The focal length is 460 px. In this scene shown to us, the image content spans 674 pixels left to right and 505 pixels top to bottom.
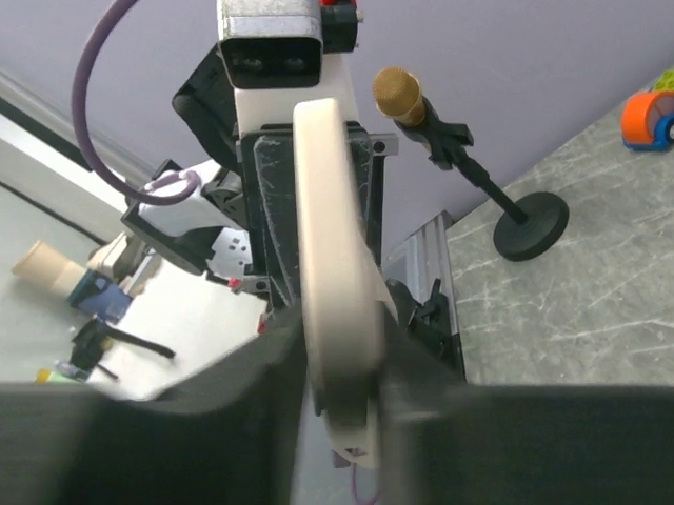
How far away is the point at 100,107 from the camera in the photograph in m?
0.752

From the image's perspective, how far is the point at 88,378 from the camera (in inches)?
98.08

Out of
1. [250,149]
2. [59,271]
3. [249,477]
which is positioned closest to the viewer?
[249,477]

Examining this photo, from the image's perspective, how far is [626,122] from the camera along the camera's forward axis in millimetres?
521

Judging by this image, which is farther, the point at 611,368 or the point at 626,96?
the point at 626,96

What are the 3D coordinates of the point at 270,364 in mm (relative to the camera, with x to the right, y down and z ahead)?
(-13, 22, 91)

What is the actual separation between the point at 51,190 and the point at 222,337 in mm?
1505

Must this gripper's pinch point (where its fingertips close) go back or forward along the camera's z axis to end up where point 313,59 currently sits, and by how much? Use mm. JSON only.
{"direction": "forward", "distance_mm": 48}

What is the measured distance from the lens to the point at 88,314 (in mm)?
2778

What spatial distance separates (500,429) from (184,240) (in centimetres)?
55.8

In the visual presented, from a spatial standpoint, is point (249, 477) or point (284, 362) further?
point (284, 362)

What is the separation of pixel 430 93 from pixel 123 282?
2.765 m

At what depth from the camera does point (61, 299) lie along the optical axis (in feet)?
9.499

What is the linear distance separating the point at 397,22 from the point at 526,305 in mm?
419

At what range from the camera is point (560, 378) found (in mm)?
459

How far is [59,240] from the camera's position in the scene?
3120 millimetres

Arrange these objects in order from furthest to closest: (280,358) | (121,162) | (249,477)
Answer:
(121,162) > (280,358) > (249,477)

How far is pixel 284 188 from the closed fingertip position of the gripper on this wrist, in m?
0.081

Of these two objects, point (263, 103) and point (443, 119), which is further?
point (443, 119)

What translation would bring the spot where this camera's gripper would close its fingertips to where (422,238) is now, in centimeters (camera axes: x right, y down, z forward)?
(15.6, -4.4, 67.9)

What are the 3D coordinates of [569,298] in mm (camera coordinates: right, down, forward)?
(264, 52, 506)

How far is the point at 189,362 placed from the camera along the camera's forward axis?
276.3 centimetres

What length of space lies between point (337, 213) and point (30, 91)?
0.838 metres

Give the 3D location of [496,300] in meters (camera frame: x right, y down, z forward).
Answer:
(0.212, 0.063, 0.597)

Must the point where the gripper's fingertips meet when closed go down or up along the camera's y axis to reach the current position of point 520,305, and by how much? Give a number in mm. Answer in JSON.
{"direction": "down", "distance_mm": 48}

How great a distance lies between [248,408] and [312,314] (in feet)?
0.084

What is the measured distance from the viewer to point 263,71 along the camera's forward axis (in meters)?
0.203
